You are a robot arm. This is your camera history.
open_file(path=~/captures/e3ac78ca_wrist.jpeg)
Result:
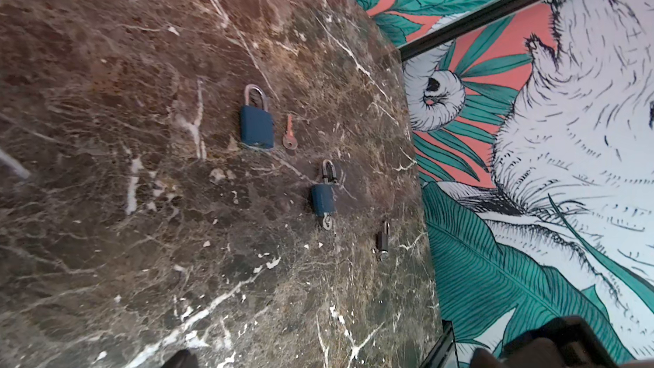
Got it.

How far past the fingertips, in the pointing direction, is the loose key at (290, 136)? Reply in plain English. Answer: 29.2cm from the fingertips.
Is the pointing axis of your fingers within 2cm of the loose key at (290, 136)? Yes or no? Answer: no
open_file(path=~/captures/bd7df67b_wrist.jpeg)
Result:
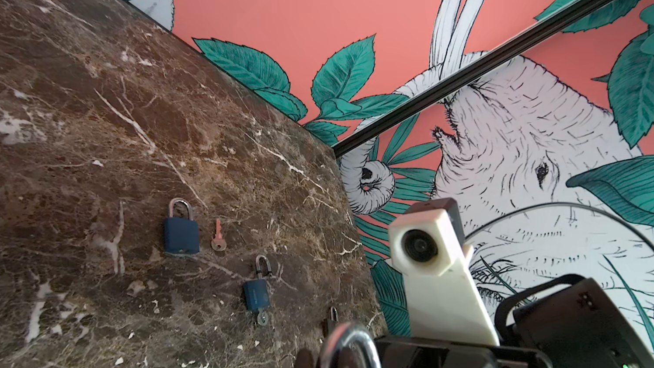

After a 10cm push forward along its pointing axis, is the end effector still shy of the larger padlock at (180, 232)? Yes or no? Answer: yes
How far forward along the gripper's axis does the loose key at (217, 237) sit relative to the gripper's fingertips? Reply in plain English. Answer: 26.5cm from the fingertips.
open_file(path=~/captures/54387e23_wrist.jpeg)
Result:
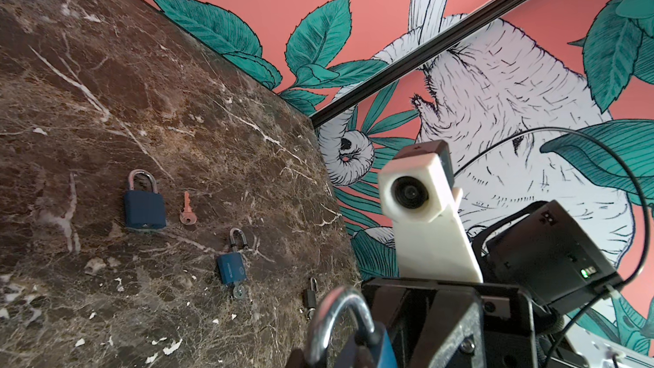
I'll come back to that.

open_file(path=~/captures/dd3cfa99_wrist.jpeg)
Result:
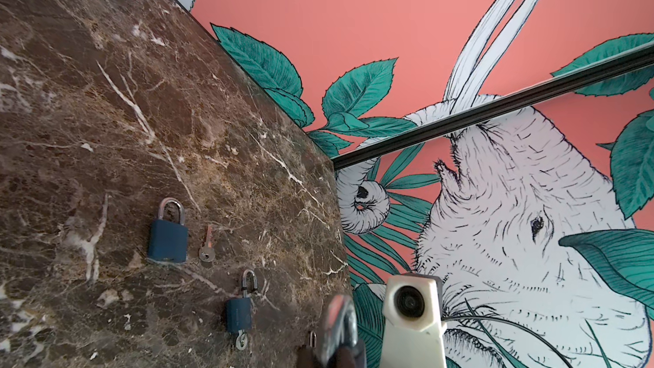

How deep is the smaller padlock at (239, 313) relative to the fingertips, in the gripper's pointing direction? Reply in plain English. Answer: Around 20.1cm to go.
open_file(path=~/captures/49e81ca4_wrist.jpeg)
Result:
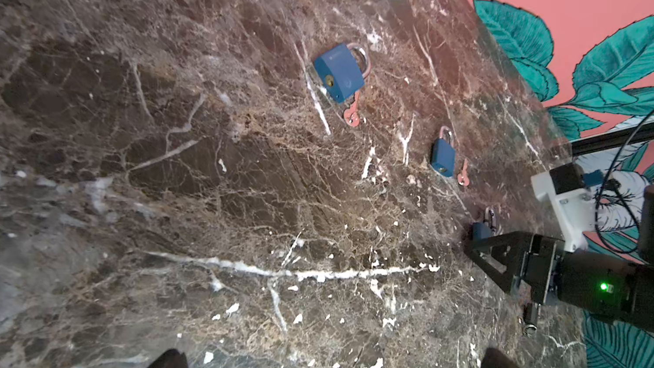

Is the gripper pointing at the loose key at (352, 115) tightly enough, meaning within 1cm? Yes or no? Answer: no
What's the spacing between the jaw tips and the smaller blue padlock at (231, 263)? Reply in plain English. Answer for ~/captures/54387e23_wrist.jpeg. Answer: About 31.9cm straight-line.
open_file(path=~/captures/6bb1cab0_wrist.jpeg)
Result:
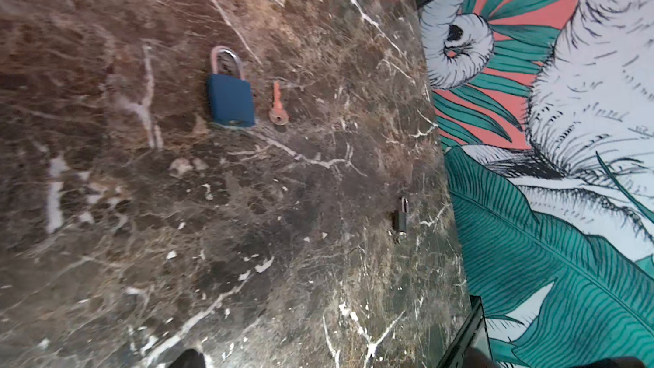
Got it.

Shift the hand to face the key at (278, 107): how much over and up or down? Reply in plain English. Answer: Shift 5.1cm left and 2.9cm up.
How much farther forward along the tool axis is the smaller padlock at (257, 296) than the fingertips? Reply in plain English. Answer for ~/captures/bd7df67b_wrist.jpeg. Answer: 23.5cm more.
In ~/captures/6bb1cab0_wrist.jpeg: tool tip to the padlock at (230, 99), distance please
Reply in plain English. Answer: Approximately 21.1cm.
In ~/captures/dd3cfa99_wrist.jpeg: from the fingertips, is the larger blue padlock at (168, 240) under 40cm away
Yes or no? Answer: yes
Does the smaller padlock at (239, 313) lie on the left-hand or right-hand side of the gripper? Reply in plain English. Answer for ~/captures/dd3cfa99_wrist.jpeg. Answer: Left, judging by the image.
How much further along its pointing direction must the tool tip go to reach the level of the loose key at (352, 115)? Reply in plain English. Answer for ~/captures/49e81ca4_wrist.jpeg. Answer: 24.4cm ahead.
